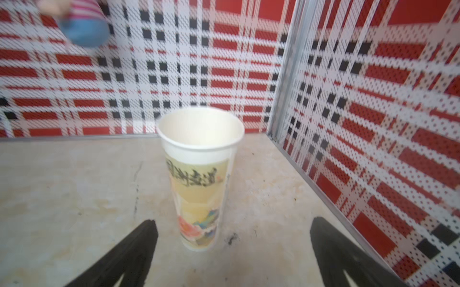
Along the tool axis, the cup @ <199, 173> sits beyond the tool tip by 0.056 meters.
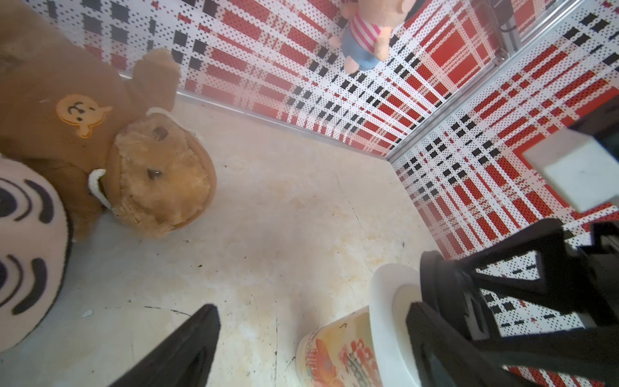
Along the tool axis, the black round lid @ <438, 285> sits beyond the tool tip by 0.045 meters.
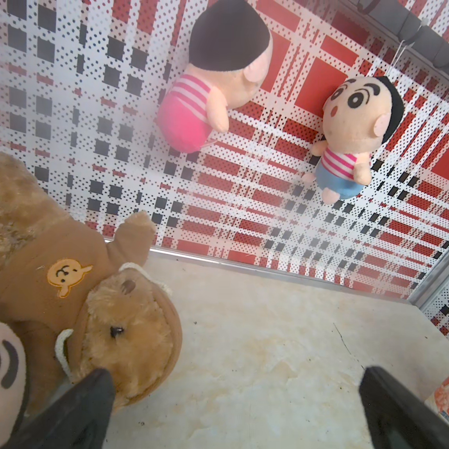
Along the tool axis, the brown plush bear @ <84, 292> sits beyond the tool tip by 0.145 meters.
